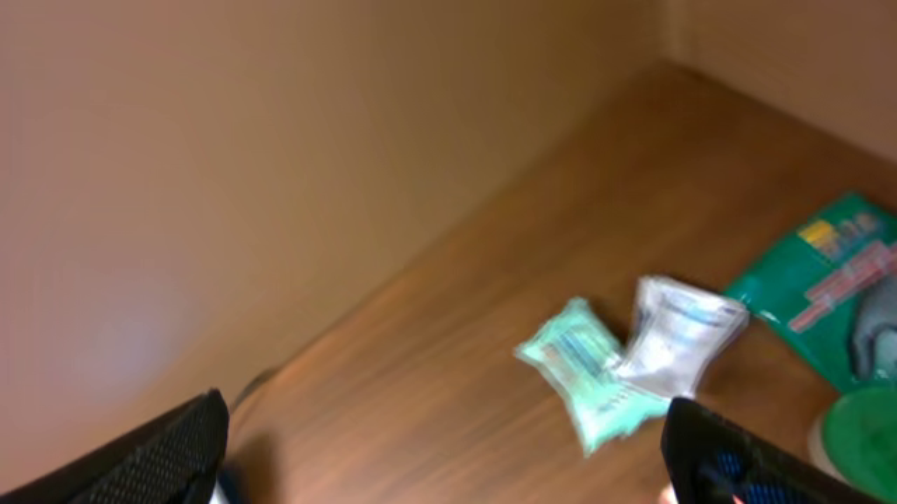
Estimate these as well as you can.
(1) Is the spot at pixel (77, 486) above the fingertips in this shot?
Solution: no
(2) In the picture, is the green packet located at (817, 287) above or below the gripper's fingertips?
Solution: above
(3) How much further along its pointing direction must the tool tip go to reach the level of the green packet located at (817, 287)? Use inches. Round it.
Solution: 10
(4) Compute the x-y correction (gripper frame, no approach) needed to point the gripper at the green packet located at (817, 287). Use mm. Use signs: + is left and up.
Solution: (-310, -113)
